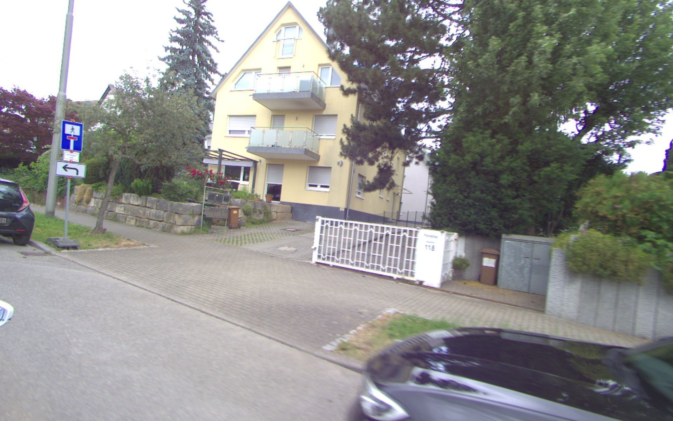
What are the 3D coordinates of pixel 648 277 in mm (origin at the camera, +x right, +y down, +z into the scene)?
(5283, 940, 5878)

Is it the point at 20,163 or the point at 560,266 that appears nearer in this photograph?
the point at 560,266

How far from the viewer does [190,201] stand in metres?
14.4

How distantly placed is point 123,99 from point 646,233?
12736 mm

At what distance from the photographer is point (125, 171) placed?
15003 mm

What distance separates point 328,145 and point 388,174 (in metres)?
6.37

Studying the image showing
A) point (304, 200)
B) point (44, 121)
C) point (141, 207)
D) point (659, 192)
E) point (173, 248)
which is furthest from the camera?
point (44, 121)

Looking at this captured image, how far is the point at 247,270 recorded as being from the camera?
7997mm

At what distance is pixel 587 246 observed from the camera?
6160mm

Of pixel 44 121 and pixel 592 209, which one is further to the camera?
pixel 44 121

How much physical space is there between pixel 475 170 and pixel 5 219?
10.8 meters

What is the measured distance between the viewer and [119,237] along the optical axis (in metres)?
10.2

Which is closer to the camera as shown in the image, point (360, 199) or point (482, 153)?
point (482, 153)

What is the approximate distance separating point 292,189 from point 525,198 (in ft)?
44.1

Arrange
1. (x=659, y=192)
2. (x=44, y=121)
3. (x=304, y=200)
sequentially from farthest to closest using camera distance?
1. (x=44, y=121)
2. (x=304, y=200)
3. (x=659, y=192)

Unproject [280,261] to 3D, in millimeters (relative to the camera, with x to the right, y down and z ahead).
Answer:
(-1593, 1112, 9549)

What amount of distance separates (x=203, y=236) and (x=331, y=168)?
8257 mm

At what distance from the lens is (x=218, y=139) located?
71.0 ft

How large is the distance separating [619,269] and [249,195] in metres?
14.3

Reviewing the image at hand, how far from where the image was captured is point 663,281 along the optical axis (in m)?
5.76

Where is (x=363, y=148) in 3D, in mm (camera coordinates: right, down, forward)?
(895, -2390, 12055)

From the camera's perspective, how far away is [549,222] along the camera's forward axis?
10.1 metres

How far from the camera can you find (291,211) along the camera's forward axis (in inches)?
762
